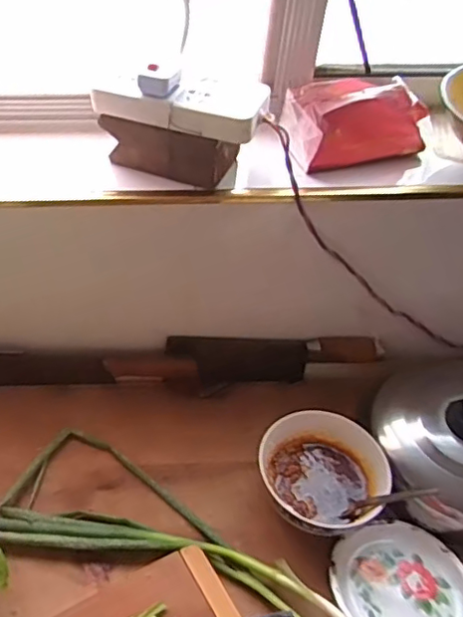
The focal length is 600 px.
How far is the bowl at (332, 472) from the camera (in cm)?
67.9
